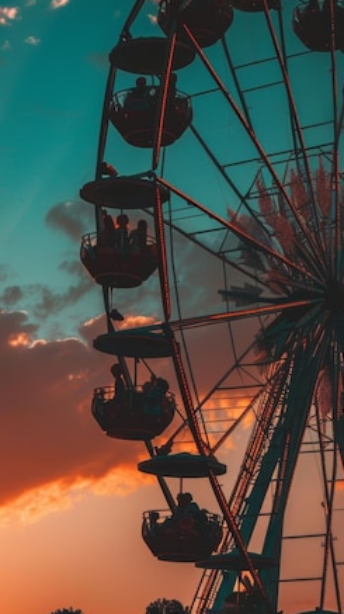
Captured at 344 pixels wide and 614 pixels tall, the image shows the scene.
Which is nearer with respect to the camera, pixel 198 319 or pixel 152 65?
pixel 198 319

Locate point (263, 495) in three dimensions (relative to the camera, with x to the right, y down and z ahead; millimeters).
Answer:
(1899, 3914, 29532)

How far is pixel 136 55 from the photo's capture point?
3167 cm

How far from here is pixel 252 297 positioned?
99.8ft

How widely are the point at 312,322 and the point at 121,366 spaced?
13.9 feet

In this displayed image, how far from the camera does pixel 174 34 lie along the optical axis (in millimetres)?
27722

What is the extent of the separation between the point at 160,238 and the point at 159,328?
1768mm

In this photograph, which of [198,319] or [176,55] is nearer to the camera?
[198,319]

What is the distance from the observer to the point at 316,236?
31044 millimetres

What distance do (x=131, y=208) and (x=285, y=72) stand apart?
533cm

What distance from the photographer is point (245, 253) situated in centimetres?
3134

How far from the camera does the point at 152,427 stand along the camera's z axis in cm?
2933

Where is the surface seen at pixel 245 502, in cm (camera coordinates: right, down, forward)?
(152, 405, 2949)

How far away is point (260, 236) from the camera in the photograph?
3073 centimetres

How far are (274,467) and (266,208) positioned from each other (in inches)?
224

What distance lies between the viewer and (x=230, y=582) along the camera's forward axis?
2907 centimetres

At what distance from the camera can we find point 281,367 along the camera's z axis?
30736 millimetres

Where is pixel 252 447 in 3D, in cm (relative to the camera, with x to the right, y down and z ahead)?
(168, 295, 2980)

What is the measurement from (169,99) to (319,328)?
5890 millimetres

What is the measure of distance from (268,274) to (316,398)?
9.55 ft
